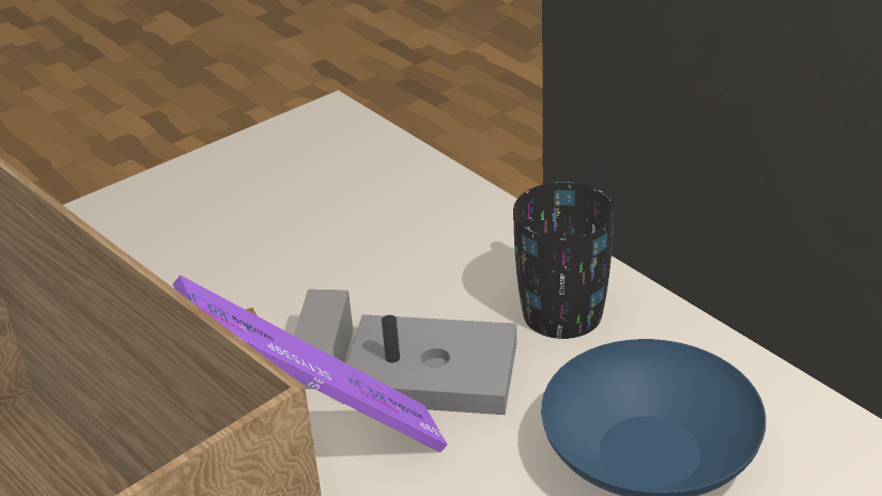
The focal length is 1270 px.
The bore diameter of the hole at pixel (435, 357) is 2.2 cm.
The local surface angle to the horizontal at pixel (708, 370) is 57 degrees.
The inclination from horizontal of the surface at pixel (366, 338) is 0 degrees.
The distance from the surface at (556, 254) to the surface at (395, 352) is 14.0 cm.
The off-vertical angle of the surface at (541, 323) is 8 degrees.
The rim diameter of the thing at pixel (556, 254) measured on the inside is 7.4 cm.
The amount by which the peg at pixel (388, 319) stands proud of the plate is 3.7 cm.
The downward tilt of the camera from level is 36 degrees.
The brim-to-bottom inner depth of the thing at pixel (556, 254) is 9.9 cm.
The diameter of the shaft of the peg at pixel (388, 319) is 1.1 cm.
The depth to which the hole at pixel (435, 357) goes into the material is 1.0 cm.
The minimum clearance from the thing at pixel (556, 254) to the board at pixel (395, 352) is 1.6 cm.
